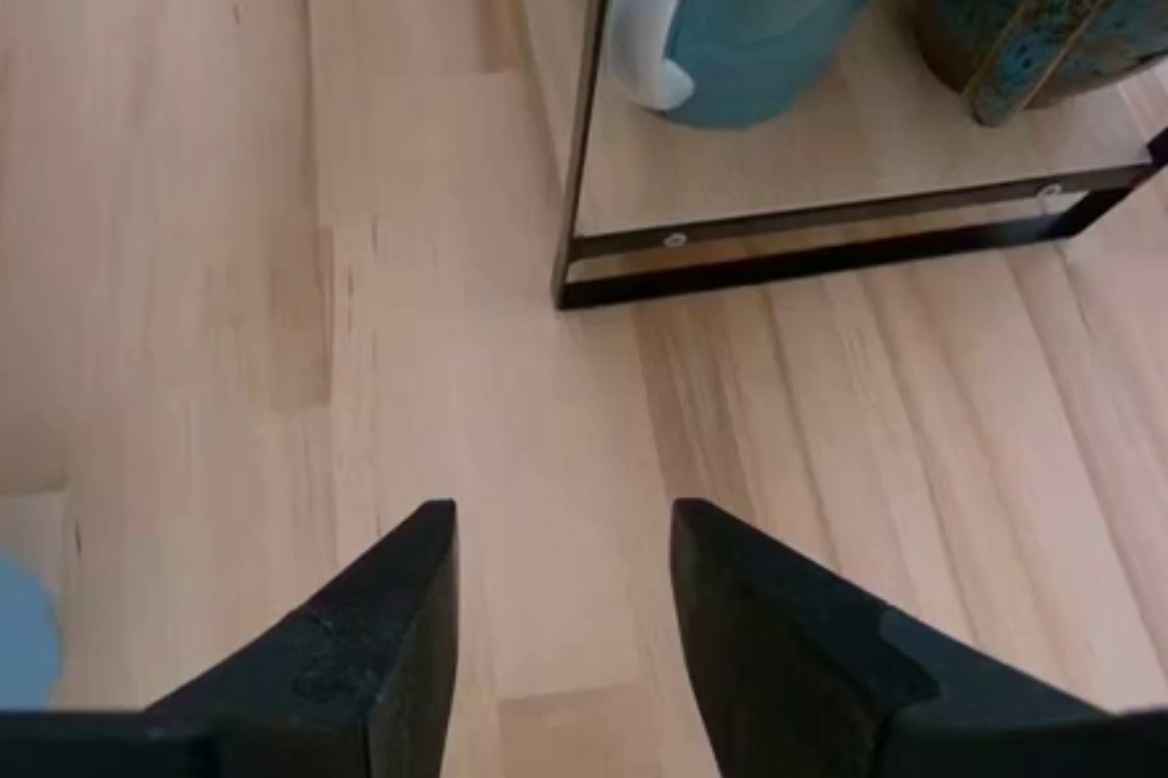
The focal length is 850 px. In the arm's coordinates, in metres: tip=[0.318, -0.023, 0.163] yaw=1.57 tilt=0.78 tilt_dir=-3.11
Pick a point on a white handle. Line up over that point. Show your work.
White handle: pixel (648, 1)
Spot straight below the gripper: (543, 669)
Error right in the image ≈ 0.023 m
Error up in the image ≈ 0.137 m
Image right, in the arm's axes = (cos(yaw), sin(yaw)) = (cos(1.57), sin(1.57)) = (0.001, 1.000)
Image up, in the arm's axes = (-sin(yaw), cos(yaw)) = (-1.000, 0.001)
Move = error right × image right + error up × image up = 0.023 × (0.001, 1.000) + 0.137 × (-1.000, 0.001) = (-0.137, 0.023) m
New position = tip + move = (0.318, -0.023) + (-0.137, 0.023) = (0.181, 0.000) m
Length of the move = √((-0.137)² + 0.023²) = 0.139 m
Lined up to begin with (within 0.02 m)? 0.139 ≥ 0.02, so no
